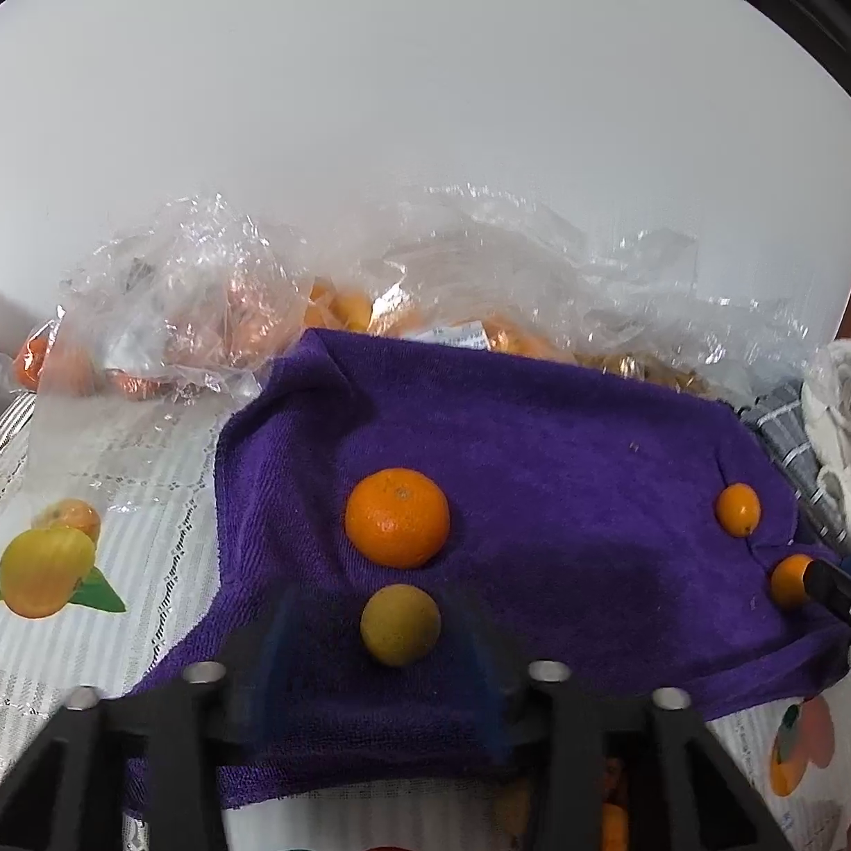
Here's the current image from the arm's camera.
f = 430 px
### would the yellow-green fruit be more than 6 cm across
no

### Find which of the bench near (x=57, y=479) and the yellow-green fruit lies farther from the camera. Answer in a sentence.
The bench is the farther one.

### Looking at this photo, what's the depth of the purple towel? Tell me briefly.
Around 20.4 cm.

